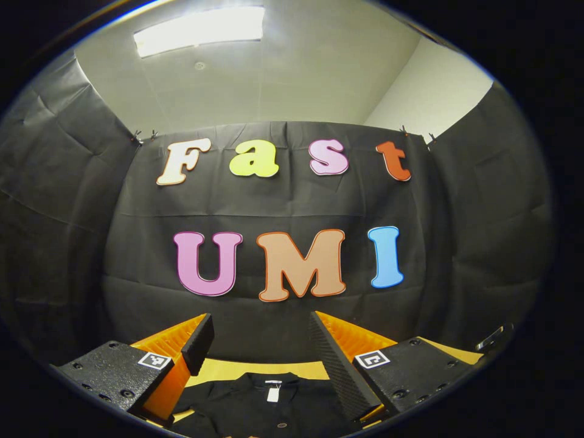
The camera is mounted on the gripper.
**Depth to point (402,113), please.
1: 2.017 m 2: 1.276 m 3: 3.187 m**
2

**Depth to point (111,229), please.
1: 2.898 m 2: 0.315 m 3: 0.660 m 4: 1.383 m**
3

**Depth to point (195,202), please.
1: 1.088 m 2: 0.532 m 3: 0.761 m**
3

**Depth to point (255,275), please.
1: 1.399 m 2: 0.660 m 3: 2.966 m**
2

